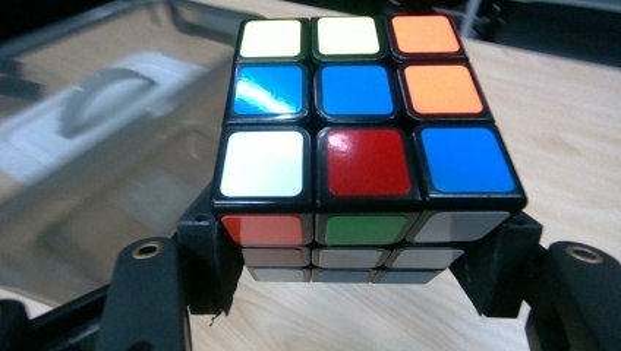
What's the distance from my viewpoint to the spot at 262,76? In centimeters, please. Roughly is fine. ~8 cm.
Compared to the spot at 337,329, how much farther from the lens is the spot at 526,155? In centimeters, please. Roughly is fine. ~10 cm.
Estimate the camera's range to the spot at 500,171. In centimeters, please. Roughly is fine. ~6 cm.
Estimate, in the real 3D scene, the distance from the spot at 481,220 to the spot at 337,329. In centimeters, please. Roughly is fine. ~17 cm.
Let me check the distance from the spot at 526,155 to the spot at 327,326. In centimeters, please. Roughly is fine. ~25 cm.
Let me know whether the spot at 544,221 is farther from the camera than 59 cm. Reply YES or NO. NO.
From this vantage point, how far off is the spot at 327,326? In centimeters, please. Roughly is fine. ~21 cm.
